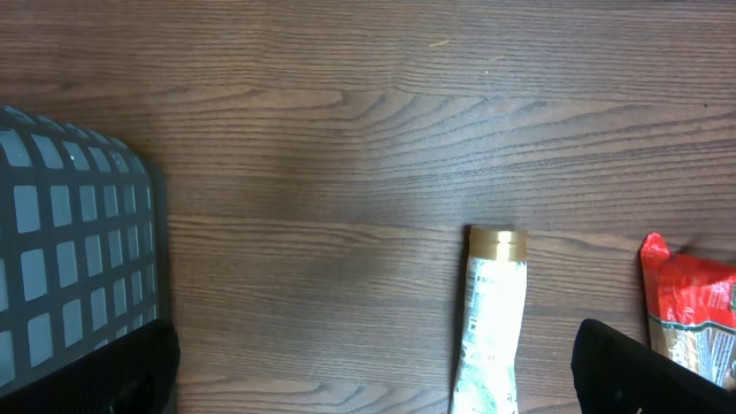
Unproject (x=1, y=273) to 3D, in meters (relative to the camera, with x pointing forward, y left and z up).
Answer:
(0.185, 0.184, -0.032)

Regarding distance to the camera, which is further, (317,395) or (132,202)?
(317,395)

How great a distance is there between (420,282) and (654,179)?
241 millimetres

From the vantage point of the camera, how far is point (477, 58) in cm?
34.6

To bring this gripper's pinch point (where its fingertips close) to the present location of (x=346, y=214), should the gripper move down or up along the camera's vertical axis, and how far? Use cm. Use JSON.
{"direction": "up", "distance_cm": 2.8}

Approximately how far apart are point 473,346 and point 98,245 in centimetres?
29.9

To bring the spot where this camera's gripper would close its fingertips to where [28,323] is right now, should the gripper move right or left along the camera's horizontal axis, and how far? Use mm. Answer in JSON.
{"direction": "left", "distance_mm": 182}

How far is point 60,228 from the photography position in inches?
8.81

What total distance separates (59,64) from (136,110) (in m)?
0.09

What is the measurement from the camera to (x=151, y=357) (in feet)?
0.27

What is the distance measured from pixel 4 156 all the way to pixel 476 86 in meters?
0.34

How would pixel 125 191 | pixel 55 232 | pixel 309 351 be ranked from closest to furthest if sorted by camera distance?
pixel 55 232
pixel 125 191
pixel 309 351

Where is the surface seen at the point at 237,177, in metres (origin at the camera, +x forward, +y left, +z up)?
(0.364, 0.129, 0.030)

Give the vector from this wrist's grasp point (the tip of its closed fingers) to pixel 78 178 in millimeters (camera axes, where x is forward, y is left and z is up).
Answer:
(146, 189, 53)

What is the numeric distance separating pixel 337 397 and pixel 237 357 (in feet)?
0.36

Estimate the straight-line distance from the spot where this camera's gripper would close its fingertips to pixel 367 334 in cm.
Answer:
29.1

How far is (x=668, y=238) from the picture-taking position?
1.151ft

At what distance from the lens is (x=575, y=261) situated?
14.06 inches

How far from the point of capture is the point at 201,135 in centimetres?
36.2

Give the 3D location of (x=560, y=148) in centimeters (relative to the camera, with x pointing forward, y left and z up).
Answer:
(34.9, -17.9, 5.6)

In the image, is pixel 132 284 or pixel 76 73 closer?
pixel 132 284

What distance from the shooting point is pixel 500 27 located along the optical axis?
343 millimetres

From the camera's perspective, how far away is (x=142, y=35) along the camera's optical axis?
35.7 cm

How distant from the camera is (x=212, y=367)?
38.2cm

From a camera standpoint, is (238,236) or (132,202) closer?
(132,202)

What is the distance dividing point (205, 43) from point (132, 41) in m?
0.07

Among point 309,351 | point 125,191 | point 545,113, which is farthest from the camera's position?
point 309,351
